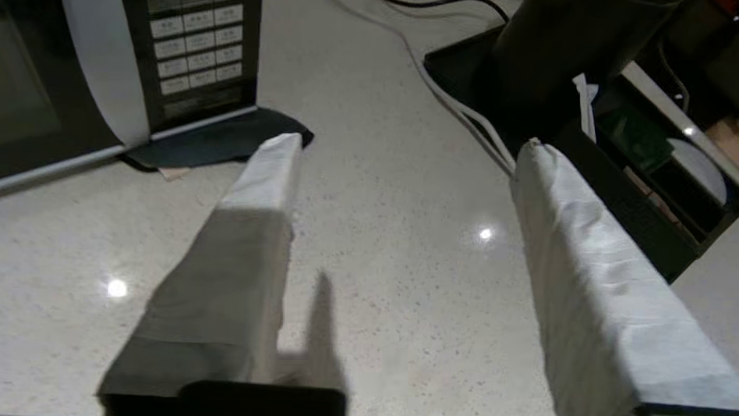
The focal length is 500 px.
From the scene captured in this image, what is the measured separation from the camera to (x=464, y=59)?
61.8 cm

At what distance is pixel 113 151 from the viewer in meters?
0.395

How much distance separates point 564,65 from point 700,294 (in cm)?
29.2

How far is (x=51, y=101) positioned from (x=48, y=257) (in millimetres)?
135

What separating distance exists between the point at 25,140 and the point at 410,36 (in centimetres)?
43.4

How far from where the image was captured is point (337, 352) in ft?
1.323

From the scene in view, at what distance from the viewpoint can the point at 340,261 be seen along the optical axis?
44.1 cm

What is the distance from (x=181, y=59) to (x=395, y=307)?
0.263 meters

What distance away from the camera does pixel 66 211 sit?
411 millimetres

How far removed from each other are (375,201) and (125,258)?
0.729 ft

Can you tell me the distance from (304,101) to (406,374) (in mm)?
290

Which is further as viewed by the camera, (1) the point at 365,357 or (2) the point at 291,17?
(2) the point at 291,17

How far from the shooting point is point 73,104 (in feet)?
1.102

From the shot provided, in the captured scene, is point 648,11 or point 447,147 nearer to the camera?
point 648,11

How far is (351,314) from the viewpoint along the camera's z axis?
0.421 metres

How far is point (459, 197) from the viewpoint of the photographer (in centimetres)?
50.8

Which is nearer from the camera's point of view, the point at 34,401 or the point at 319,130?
the point at 34,401

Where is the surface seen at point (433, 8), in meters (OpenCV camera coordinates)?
(0.085, -0.267, 0.656)

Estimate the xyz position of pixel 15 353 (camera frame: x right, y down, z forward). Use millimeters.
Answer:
(-251, 103, 351)

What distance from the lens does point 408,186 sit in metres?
0.496

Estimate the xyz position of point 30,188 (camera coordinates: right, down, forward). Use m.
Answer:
(-0.288, -0.016, 0.414)
